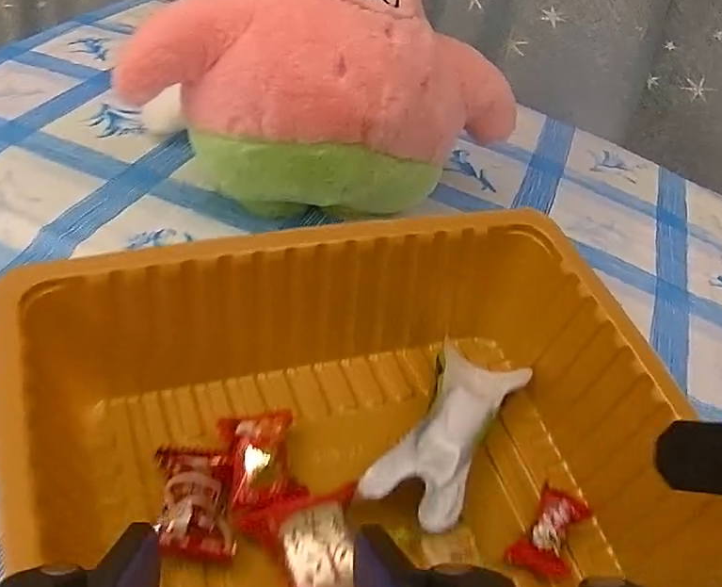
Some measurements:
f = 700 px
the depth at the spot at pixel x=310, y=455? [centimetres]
Approximately 30.7 cm
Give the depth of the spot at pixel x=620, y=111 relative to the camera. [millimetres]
Approximately 625 mm
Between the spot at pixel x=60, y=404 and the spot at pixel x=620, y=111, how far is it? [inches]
Approximately 22.1 in
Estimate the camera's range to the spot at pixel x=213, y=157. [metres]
Approximately 0.388 m
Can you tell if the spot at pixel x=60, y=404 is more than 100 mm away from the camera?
Yes
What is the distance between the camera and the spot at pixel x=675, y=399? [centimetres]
Approximately 28.5 cm
